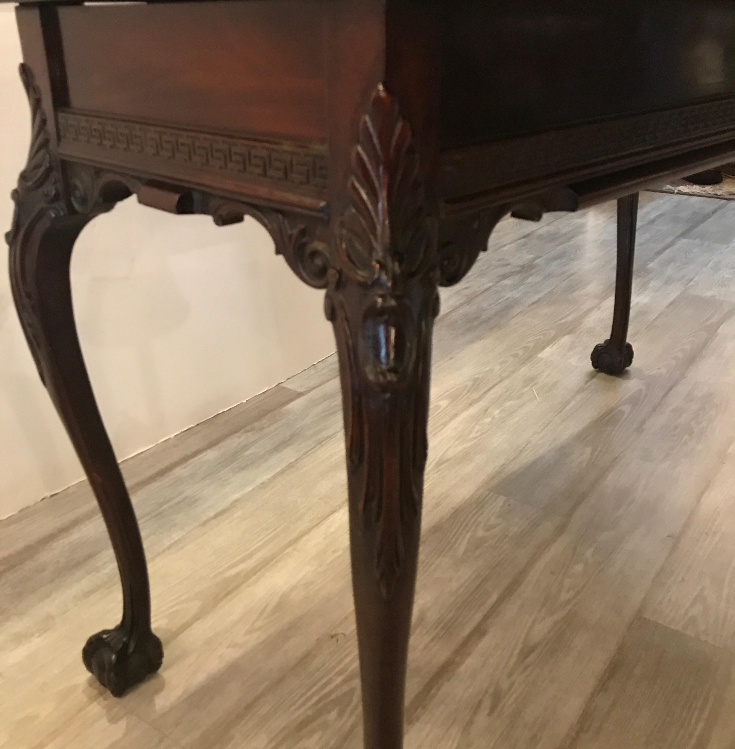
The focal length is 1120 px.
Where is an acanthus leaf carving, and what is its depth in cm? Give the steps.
Pixel: (386, 333)
Opposite edges: (379, 86), (386, 595)
Size in the image = sqrt((386 - 379)^2 + (595 - 86)^2) = 509 px
Real size: about 35.2 cm
Depth = focal length * real size / size in the image = 1120 * 35.2 / 509 = 77.5 cm
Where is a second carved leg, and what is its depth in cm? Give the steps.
Pixel: (73, 394)
Opposite edges: (24, 66), (136, 682)
Size in the image = sqrt((136 - 24)^2 + (682 - 66)^2) = 626 px
Real size: about 60.2 cm
Depth = focal length * real size / size in the image = 1120 * 60.2 / 626 = 107.7 cm
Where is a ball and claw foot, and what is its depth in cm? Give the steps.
Pixel: (122, 658)
Opposite edges: (84, 661), (162, 655)
Size in the image = sqrt((162 - 84)^2 + (661 - 655)^2) = 78 px
Real size: about 8.3 cm
Depth = focal length * real size / size in the image = 1120 * 8.3 / 78 = 119.2 cm
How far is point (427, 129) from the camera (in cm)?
76.0
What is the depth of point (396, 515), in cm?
81.4
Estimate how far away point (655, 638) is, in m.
1.267
